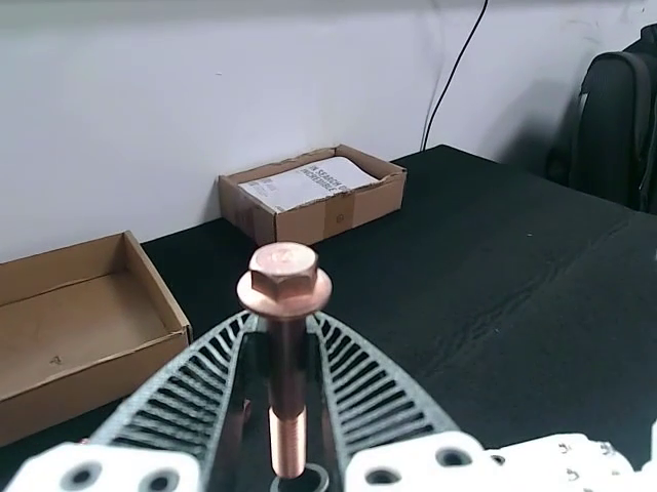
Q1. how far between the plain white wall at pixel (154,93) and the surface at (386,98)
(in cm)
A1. The distance is about 33 centimeters.

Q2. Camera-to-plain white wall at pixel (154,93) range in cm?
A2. 44 centimeters.

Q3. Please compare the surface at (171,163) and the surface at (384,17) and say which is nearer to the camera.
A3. the surface at (171,163)

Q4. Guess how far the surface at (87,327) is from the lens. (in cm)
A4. Depth: 37 centimeters.

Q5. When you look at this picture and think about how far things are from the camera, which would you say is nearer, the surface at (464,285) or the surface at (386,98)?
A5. the surface at (464,285)

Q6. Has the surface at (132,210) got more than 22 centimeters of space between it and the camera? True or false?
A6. true

